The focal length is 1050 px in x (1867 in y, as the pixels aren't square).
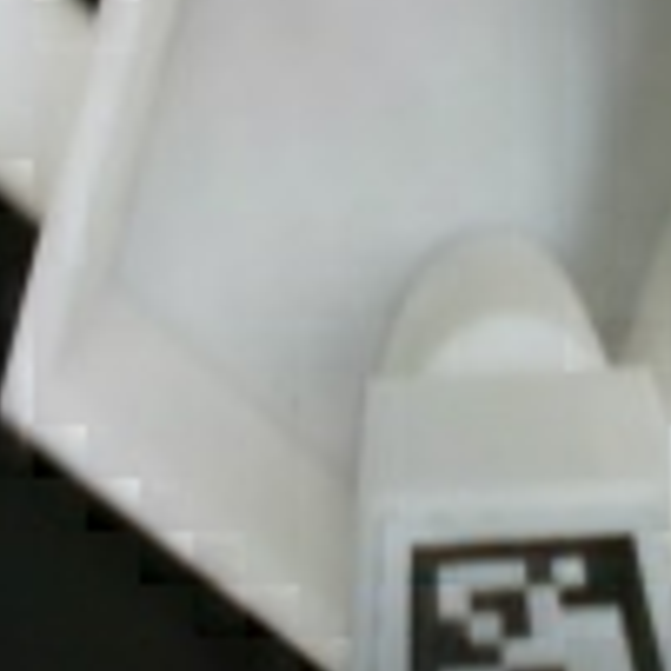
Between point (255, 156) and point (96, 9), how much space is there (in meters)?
0.022

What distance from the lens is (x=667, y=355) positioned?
0.126 m

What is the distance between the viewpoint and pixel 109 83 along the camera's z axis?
11.6 centimetres

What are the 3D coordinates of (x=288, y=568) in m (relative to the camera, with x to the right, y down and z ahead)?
(-0.005, 0.015, 0.125)

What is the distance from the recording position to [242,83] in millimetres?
140

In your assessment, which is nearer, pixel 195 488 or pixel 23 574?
pixel 195 488

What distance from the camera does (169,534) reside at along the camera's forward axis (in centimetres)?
12.2

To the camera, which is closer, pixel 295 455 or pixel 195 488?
pixel 195 488

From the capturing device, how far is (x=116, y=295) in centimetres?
14.4

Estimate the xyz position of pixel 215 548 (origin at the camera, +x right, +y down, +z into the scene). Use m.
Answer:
(-0.014, 0.014, 0.122)

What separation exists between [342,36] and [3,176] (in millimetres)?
42

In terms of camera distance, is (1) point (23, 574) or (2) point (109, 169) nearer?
(2) point (109, 169)

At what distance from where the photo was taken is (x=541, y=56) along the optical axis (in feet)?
0.450

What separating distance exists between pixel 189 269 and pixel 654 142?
0.063 metres

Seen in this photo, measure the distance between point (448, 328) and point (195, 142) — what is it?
0.120ft

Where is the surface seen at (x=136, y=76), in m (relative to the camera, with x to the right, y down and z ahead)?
(-0.022, -0.016, 0.124)

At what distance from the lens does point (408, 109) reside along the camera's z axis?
13.9 cm

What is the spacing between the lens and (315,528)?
5.29 inches

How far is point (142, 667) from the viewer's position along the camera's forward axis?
0.154 meters

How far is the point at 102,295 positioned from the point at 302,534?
3.2 centimetres
